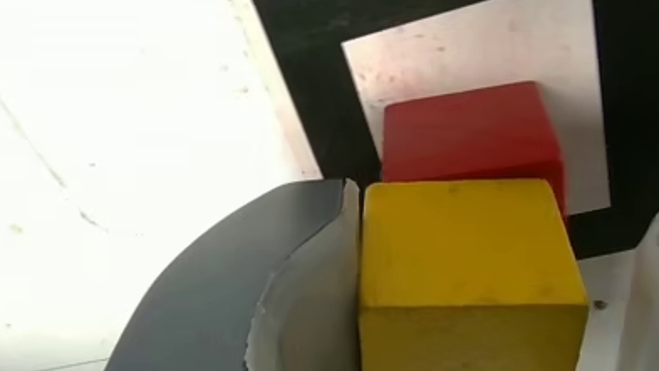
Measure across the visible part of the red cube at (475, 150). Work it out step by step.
True size ≈ 4.1 cm
Endpoints: (383, 150), (560, 150)
Size in pixels = 560 − 383 = 177 px
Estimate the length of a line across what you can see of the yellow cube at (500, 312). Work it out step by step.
True size ≈ 3.9 cm
Endpoints: (359, 312), (587, 312)
Size in pixels = 587 − 359 = 228 px
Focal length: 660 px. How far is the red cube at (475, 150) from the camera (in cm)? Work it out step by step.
Depth = focal length × true size / size in pixels = 660 × 4.1 / 177 = 15.3 cm
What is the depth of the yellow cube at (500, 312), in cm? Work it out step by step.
Depth = focal length × true size / size in pixels = 660 × 3.9 / 228 = 11.3 cm
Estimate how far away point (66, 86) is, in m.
0.179
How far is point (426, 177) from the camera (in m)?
0.143
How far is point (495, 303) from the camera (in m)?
0.111
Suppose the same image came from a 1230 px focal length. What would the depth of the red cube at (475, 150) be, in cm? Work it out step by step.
Depth = focal length × true size / size in pixels = 1230 × 4.1 / 177 = 28.5 cm
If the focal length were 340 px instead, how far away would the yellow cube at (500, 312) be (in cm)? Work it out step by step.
Depth = focal length × true size / size in pixels = 340 × 3.9 / 228 = 5.8 cm
